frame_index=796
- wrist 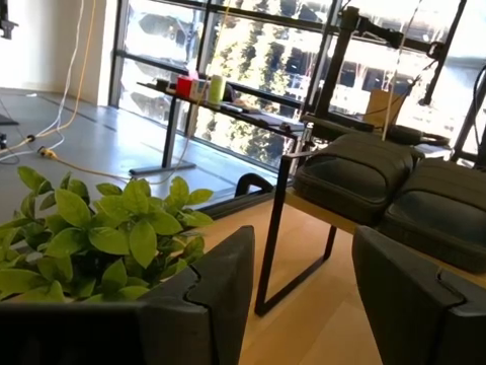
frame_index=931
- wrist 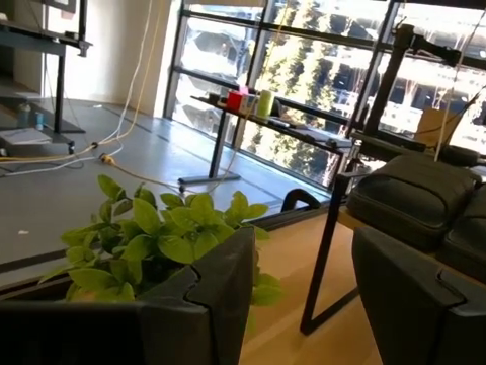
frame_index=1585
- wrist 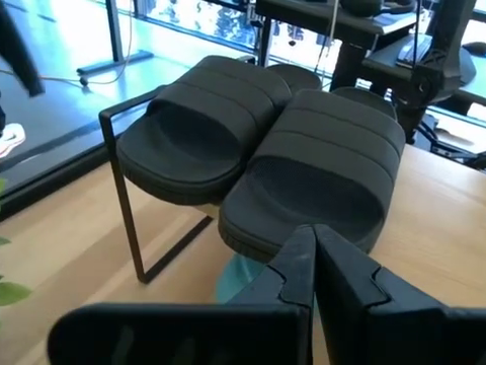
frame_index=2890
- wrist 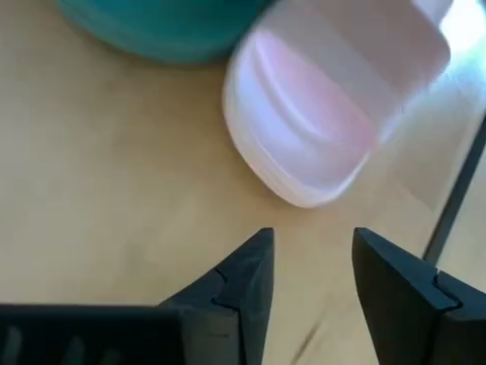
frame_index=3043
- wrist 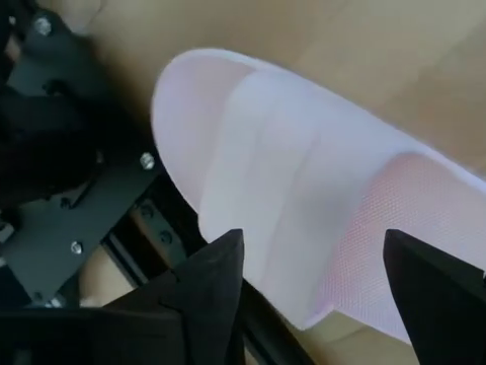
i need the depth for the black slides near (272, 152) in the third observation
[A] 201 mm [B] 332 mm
A
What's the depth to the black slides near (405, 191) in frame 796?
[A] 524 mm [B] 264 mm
B
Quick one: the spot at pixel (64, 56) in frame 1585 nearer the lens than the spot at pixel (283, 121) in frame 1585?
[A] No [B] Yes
A
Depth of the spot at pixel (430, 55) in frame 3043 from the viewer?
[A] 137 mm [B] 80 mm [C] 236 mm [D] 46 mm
A
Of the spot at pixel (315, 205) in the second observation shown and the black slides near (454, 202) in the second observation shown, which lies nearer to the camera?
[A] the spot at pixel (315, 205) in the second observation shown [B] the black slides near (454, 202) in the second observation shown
B
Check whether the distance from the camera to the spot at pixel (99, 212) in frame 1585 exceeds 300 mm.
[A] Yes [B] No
A
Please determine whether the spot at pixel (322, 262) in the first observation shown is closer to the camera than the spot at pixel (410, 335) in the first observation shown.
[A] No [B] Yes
A
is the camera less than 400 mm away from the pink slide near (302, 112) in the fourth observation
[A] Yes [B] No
A
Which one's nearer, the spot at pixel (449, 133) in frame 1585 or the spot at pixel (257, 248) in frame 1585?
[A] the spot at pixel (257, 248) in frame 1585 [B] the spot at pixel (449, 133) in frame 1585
A
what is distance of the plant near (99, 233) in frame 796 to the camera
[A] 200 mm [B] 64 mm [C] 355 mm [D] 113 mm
A
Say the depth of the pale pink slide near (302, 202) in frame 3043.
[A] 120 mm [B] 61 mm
A
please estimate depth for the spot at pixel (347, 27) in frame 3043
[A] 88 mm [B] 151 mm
B
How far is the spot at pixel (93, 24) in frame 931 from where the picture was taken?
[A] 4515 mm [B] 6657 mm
A
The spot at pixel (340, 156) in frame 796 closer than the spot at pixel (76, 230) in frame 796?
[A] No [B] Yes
A
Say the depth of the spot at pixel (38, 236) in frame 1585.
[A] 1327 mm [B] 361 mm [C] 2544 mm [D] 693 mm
B
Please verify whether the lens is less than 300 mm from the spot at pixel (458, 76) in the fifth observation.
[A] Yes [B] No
A
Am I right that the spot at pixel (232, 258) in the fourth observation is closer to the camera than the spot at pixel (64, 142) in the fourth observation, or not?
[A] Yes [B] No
A
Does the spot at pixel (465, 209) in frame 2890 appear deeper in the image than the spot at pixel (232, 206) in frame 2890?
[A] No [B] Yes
B
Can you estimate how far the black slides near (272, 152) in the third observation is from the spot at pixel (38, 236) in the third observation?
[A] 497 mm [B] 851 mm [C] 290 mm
C
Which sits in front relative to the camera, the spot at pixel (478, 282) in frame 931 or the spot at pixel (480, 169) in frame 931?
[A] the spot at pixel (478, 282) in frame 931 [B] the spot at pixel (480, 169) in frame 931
A
